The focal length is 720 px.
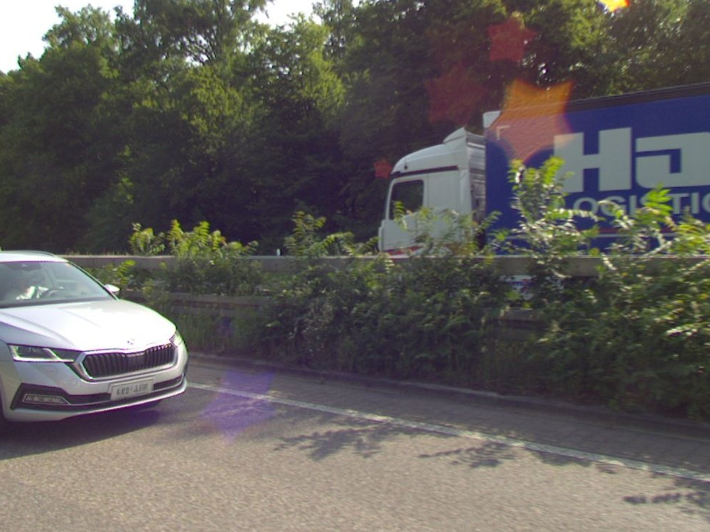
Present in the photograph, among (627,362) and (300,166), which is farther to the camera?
(300,166)

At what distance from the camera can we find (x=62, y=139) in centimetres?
6478

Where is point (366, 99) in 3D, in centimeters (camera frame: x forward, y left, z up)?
(4110, -61, 924)

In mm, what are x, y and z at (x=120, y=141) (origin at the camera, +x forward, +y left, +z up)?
(60746, 20394, 10524)

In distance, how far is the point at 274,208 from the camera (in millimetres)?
47286

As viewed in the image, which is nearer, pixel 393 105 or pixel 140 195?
pixel 393 105

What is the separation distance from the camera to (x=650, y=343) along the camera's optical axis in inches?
255

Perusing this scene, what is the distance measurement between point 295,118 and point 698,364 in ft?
141

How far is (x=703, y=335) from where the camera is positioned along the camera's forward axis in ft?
19.0

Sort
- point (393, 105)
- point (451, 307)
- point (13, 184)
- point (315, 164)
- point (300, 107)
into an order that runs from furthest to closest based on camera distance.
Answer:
point (13, 184) > point (300, 107) > point (315, 164) > point (393, 105) > point (451, 307)

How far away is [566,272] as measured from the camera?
7.24 meters

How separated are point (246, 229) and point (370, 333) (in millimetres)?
44264

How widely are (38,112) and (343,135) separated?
33108mm

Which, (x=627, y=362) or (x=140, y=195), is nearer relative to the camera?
(x=627, y=362)

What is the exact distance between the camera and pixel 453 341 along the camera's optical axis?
24.0 ft

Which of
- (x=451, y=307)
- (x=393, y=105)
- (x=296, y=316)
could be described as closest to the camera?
(x=451, y=307)

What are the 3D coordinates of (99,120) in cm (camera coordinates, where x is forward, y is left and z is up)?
(6214, 2280, 1259)

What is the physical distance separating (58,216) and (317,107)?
28.8 meters

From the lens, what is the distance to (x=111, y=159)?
199 feet

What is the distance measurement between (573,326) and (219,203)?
148 feet

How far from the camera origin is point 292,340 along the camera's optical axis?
27.7 ft

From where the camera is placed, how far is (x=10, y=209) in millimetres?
62368

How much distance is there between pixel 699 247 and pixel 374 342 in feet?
10.3
